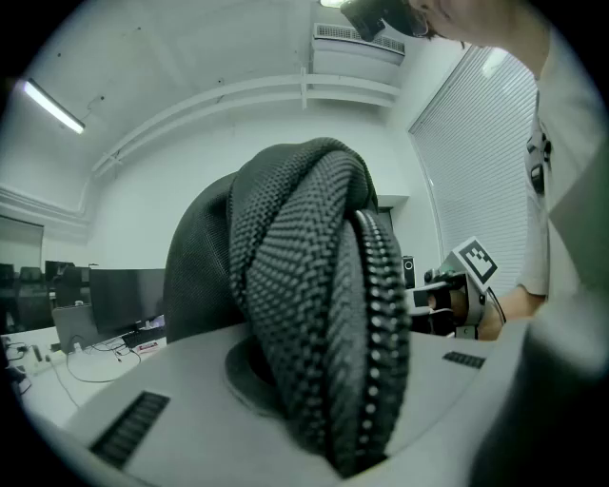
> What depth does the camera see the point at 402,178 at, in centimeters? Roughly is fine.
roughly 120cm
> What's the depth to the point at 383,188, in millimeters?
roughly 1181mm
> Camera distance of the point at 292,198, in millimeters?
roughly 70mm
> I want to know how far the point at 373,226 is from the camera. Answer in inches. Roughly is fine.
roughly 3in
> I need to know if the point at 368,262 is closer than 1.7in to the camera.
nope
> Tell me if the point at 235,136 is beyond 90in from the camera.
nope
